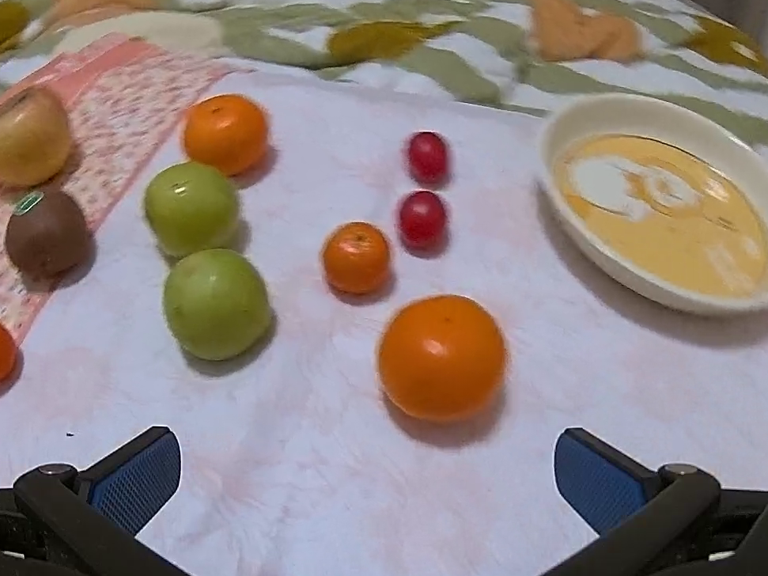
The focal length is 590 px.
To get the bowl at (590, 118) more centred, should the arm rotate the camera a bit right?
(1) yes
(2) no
(1) yes
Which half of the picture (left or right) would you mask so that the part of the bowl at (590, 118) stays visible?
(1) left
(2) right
(1) left
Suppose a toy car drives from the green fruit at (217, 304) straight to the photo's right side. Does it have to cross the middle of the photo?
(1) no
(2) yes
(2) yes
